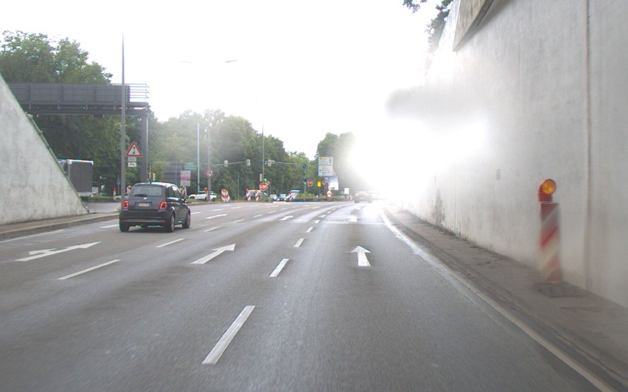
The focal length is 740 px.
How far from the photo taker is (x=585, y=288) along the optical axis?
32.7 ft

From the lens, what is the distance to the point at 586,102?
10130mm

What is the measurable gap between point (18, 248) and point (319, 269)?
6601 millimetres

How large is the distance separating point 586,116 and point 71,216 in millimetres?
19674

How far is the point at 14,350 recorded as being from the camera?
661 cm

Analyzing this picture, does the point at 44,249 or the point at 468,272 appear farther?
the point at 44,249

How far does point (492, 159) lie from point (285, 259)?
16.9ft

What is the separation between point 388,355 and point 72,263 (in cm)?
807

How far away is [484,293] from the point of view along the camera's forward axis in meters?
10.5

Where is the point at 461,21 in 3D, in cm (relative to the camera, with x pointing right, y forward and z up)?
(399, 1980, 448)

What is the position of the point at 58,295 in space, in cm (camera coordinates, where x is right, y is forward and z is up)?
(-325, 971, -121)

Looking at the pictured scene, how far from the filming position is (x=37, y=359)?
249 inches

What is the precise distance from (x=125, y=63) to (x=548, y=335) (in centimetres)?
3372

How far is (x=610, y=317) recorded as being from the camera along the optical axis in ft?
25.8

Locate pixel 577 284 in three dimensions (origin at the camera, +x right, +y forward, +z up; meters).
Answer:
(3.68, 10.22, -1.18)

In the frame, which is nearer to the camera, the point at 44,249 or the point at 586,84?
the point at 586,84

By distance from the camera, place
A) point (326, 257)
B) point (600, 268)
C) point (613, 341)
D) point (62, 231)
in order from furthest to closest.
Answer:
1. point (62, 231)
2. point (326, 257)
3. point (600, 268)
4. point (613, 341)

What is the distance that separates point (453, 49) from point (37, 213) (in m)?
14.5

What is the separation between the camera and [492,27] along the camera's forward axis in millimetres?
16528

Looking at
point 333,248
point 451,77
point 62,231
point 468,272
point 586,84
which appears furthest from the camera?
point 451,77

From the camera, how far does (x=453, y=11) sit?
72.8ft

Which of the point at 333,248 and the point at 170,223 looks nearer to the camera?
the point at 333,248

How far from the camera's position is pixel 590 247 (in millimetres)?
9796
